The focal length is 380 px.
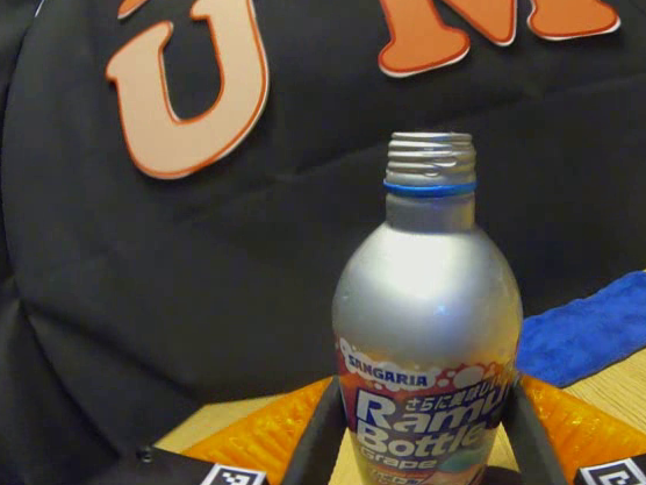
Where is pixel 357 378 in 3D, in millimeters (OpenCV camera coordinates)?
(9, 49, 112)

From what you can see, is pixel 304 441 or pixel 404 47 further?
pixel 404 47

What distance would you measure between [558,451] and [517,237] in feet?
1.254

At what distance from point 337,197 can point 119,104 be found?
15.85 inches

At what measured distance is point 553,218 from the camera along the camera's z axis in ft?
1.294

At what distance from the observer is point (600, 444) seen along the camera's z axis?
71mm

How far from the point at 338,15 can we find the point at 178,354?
579 millimetres

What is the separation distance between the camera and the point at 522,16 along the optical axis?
0.345 meters

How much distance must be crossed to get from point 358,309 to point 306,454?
5.4 centimetres

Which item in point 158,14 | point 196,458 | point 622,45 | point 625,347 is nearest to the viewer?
point 196,458

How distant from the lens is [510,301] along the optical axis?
0.325 feet

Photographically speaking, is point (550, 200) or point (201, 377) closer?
point (550, 200)

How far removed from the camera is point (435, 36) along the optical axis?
14.82 inches

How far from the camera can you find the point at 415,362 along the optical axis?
96 mm

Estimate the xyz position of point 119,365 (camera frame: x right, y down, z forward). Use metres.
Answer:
(-0.355, 0.231, 0.530)

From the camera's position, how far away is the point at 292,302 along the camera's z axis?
472 mm

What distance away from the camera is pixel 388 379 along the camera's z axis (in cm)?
10.3
